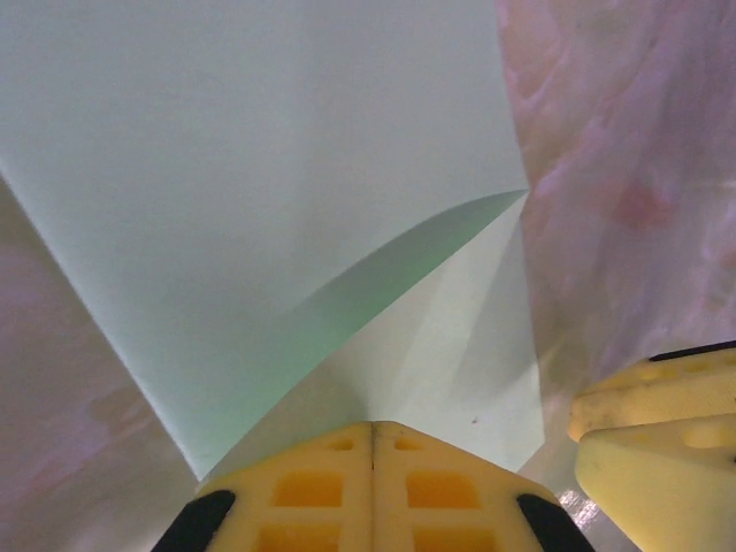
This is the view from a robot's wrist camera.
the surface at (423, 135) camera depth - 10 centimeters
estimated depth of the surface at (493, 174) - 11 centimeters
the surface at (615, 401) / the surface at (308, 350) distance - 11 centimeters
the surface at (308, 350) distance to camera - 9 centimeters
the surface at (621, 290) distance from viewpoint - 17 centimeters
